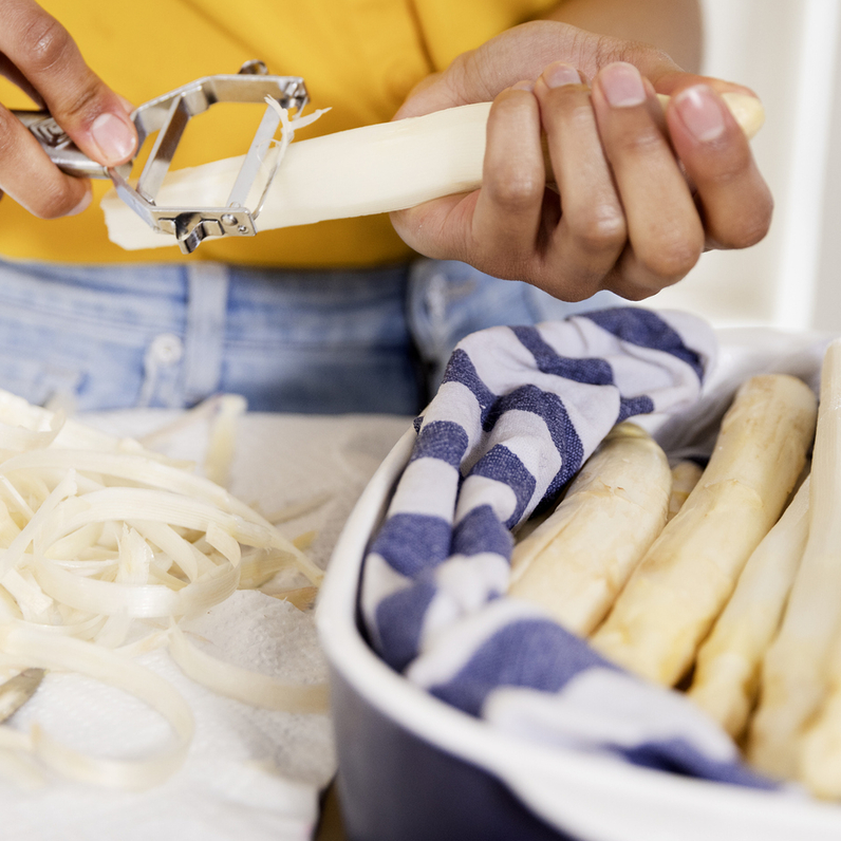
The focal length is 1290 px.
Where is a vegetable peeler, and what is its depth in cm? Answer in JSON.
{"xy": [162, 151], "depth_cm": 35.6}
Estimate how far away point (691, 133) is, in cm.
30.4
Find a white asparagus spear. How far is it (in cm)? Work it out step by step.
Pixel: (353, 173)
Endpoints: (110, 219), (759, 101)
Apparent size = sqrt((759 - 110)^2 + (219 - 101)^2) = 660 px
True size: about 17.6 cm
Distance = focal length * true size / apparent size = 1290 * 17.6 / 660 = 34.4 cm
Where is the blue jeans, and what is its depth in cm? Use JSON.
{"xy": [181, 329], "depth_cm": 50.3}
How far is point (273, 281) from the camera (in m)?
0.509
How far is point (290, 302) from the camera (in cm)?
51.0
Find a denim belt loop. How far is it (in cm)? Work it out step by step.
Pixel: (204, 331)
Endpoints: (198, 402), (211, 263)
Apparent size = sqrt((211 - 198)^2 + (402 - 263)^2) = 140 px
True size: about 5.4 cm
Distance = focal length * true size / apparent size = 1290 * 5.4 / 140 = 49.8 cm
